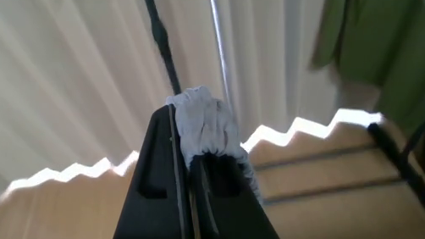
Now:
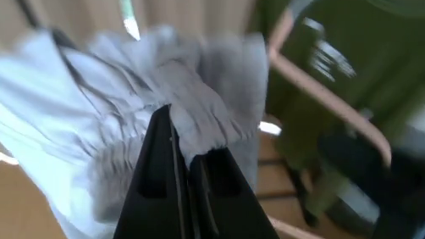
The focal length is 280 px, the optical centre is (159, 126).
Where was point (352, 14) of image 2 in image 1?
out of view
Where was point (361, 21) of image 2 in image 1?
out of view
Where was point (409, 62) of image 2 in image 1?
out of view
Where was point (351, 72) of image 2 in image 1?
out of view
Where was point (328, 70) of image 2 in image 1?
out of view
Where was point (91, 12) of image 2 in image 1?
[174, 5]
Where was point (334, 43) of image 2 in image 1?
out of view
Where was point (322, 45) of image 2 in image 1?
out of view
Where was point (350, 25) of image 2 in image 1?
out of view
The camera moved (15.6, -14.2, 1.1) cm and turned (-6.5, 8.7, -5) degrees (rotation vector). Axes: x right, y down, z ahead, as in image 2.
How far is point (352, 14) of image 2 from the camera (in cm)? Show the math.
Match in image 1: out of view, so can't triangulate
Depth by eye ≈ 49.4 cm
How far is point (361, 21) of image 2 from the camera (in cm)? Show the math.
Match in image 1: out of view, so can't triangulate
Depth by eye ≈ 48.2 cm
